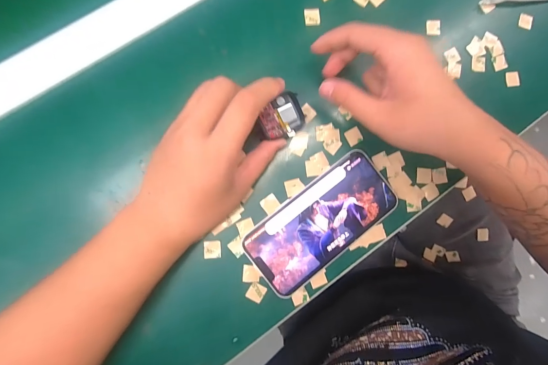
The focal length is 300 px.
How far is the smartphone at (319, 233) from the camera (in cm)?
28.3
